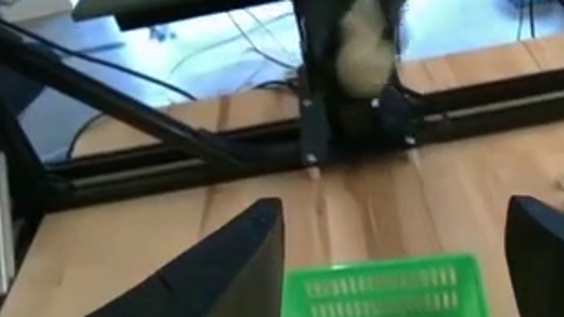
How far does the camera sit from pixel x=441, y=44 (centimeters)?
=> around 243.0 centimeters
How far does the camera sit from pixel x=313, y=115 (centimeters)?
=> around 67.5 centimeters
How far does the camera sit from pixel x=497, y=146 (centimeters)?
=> around 60.7 centimeters
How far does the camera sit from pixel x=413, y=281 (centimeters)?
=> around 45.4 centimeters
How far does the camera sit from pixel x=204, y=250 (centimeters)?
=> around 8.5 centimeters
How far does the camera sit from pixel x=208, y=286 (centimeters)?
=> around 7.3 centimeters
